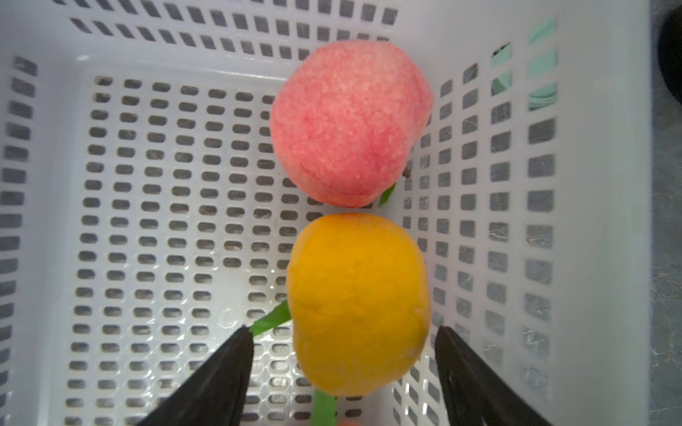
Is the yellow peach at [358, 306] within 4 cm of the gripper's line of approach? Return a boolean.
True
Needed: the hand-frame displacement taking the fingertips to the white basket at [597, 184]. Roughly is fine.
Shift 7 cm right, 6 cm up and 0 cm back.
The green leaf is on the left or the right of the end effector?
Left, no doubt.
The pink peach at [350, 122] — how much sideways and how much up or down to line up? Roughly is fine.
Shift it 0 cm right and 7 cm up.
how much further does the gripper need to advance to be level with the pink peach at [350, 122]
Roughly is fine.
3 cm or so.
